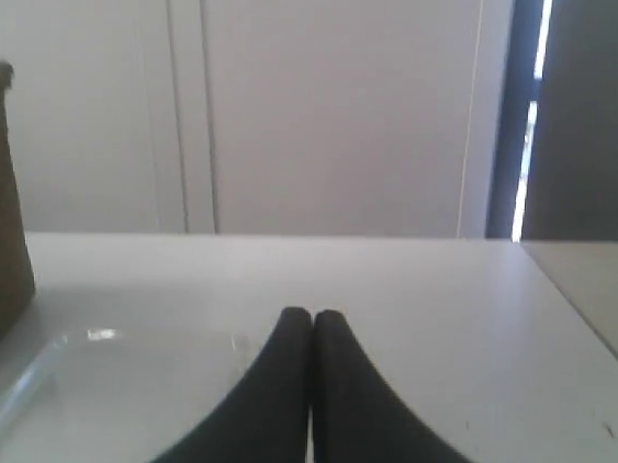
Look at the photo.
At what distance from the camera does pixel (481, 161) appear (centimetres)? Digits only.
101.9
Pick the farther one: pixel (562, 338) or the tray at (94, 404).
pixel (562, 338)
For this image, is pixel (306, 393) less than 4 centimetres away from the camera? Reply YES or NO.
NO
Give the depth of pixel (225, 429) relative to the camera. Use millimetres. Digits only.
72
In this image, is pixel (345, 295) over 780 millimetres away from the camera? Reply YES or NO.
NO
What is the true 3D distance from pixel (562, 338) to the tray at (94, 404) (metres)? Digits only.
0.425
